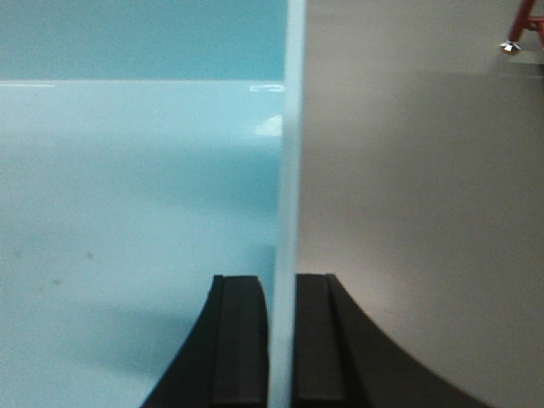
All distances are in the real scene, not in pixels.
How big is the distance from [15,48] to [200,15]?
0.336 feet

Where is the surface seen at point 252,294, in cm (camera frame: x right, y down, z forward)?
(-0.5, 2.5, 10.2)

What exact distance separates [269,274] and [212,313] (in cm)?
10.3

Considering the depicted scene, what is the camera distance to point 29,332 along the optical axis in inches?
7.70

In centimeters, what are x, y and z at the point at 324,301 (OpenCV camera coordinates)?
(1.2, 2.6, 9.9)

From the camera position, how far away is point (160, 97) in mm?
224

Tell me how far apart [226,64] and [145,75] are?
0.144 ft

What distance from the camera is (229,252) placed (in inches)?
7.99

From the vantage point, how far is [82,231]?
21.0 cm

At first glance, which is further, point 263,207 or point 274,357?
point 263,207

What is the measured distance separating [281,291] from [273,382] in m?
0.02

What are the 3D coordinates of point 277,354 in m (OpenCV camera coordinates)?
(0.001, 0.034, 0.088)

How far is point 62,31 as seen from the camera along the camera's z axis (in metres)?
0.21

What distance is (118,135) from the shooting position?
0.22 metres

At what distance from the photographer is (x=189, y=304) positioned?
19.6cm

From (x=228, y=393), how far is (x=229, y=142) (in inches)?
6.27

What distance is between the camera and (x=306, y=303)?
0.10 meters

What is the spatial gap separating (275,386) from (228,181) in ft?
0.46

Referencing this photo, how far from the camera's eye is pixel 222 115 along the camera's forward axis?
223mm

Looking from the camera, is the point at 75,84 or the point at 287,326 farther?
the point at 75,84
